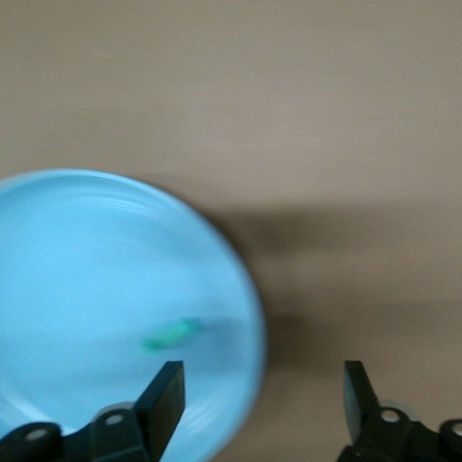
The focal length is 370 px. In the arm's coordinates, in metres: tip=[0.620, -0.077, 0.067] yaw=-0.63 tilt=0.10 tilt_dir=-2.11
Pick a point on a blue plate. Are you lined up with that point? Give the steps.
Blue plate: pixel (63, 249)
Going straight down, the gripper lands at: (269, 311)
Error right in the image ≈ -0.124 m
Error up in the image ≈ 0.044 m
Image right, in the arm's axes = (cos(yaw), sin(yaw)) = (cos(-0.63), sin(-0.63)) = (0.808, -0.589)
Image up, in the arm's axes = (-sin(yaw), cos(yaw)) = (0.589, 0.808)
Move = error right × image right + error up × image up = -0.124 × (0.808, -0.589) + 0.044 × (0.589, 0.808) = (-0.074, 0.109) m
Goal = tip + move = (0.620, -0.077) + (-0.074, 0.109) = (0.546, 0.032) m
Length of the move = √((-0.074)² + 0.109²) = 0.132 m
Lined up (within 0.02 m)? 0.132 ≥ 0.02, so no
